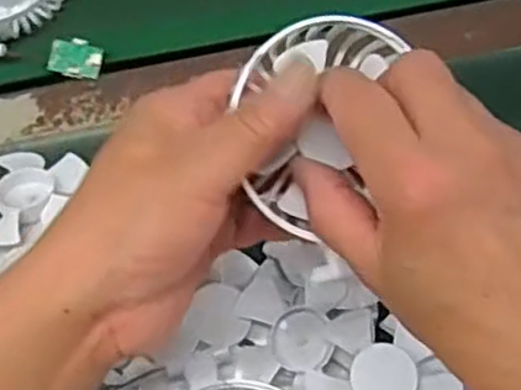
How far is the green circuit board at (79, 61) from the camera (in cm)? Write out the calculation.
Endpoints: (48, 58), (103, 58)
True span ~ 3.6 cm
Span in the image = 103 - 48 = 55 px
Focal length ~ 800 px
Depth = focal length * true span / span in the image = 800 * 3.6 / 55 = 52.4 cm
